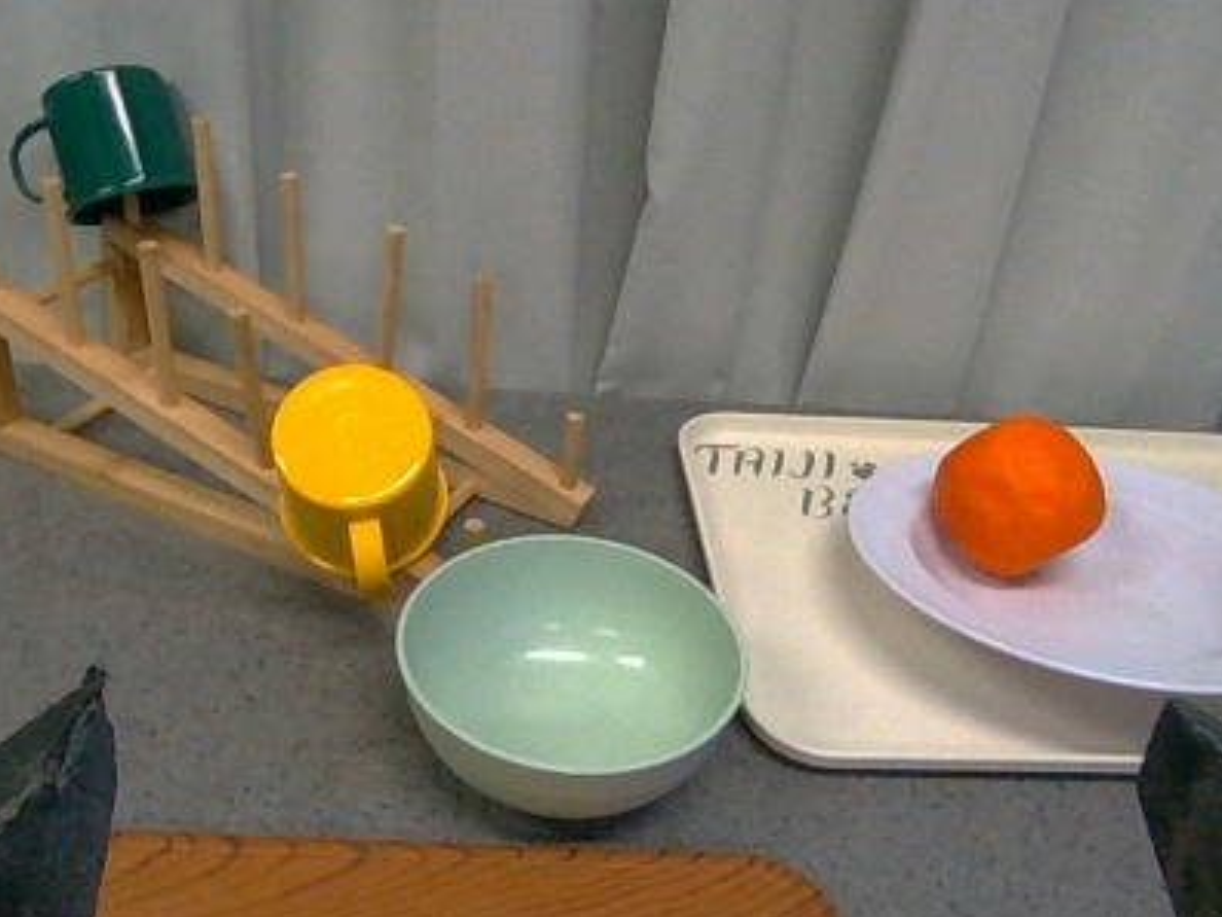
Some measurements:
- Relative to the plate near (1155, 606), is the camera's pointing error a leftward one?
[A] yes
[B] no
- A
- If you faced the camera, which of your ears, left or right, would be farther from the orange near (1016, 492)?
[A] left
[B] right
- B
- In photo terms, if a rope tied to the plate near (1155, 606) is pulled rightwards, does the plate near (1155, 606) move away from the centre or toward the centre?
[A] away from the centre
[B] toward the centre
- A
